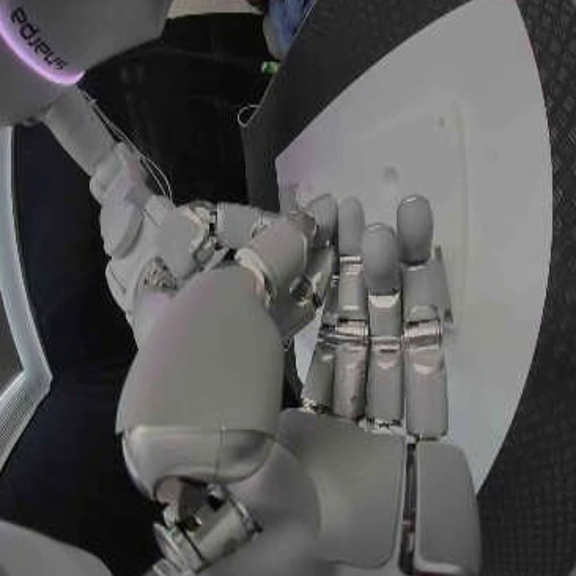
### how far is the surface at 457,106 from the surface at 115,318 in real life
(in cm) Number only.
187.9

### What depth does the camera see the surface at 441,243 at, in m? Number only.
0.118

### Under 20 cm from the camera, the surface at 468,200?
Yep

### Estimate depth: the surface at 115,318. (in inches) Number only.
52.0

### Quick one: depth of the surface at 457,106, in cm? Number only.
8.4

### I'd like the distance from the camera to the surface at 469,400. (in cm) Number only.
10.6

